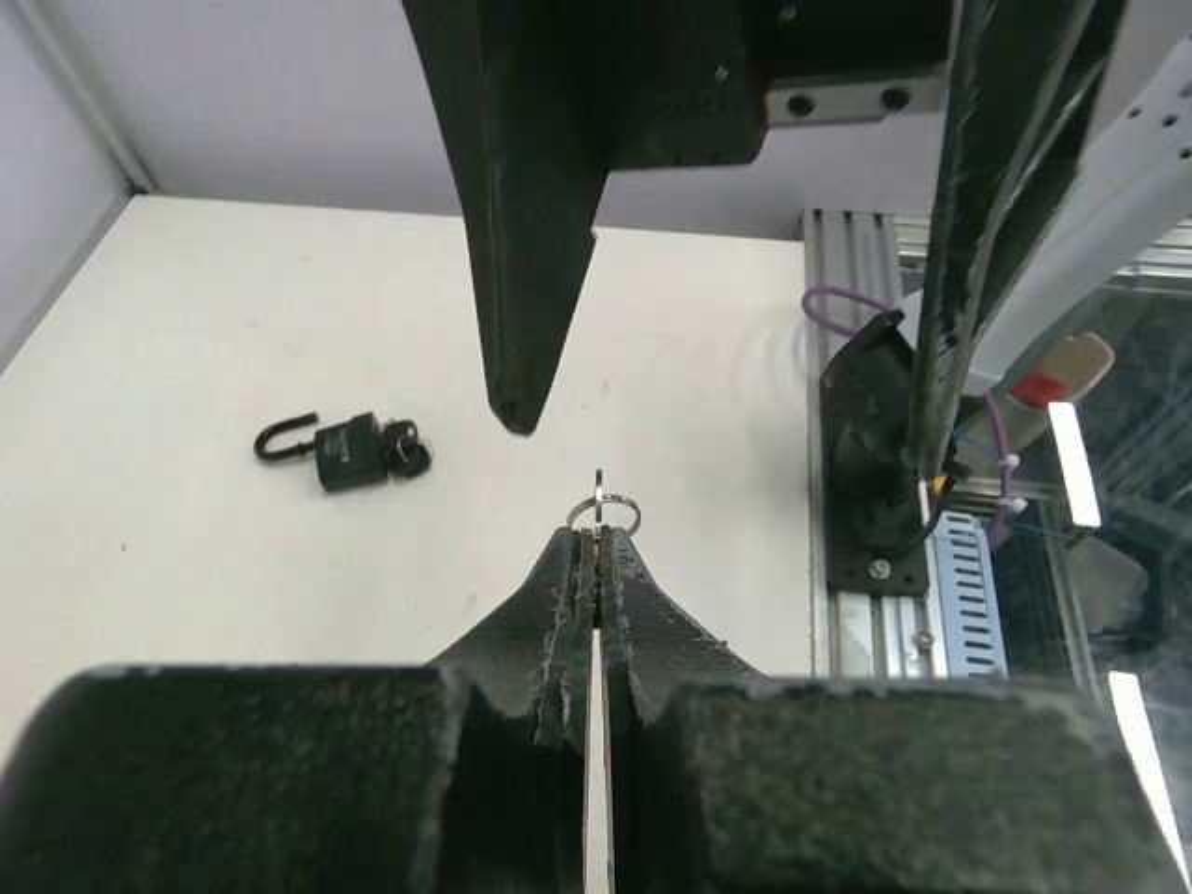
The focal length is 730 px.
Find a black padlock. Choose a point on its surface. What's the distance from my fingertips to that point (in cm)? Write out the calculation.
Where the fingertips would meet: pixel (597, 543), depth ~ 14.9 cm
Black padlock: pixel (358, 455), depth ~ 55.3 cm
Ahead = object depth - fingertip depth = 55.3 - 14.9 = 40.4 cm
Right of the fingertips ~ -18.1 cm
Down from the fingertips ~ -1.7 cm
Total distance = sqrt(ahead**2 + right**2 + down**2) = sqrt(40.4**2 + (-18.1)**2 + (-1.7)**2) = 44.3 cm
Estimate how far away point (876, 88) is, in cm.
15.5
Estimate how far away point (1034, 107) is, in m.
0.100
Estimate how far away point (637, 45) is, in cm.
15.4
